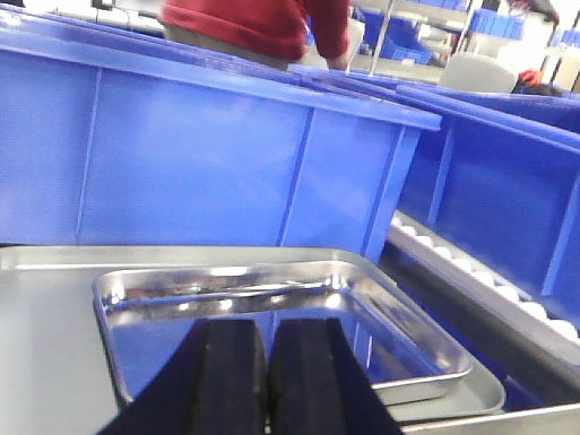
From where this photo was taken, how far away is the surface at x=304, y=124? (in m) About 0.525 m from the camera.
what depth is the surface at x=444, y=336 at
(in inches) Estimated at 17.7 in.
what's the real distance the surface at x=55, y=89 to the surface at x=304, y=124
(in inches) roughly 8.7 in
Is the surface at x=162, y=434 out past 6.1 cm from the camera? yes
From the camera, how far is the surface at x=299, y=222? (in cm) That's 57.3 cm.
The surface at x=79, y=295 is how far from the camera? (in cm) Around 43.3 cm.
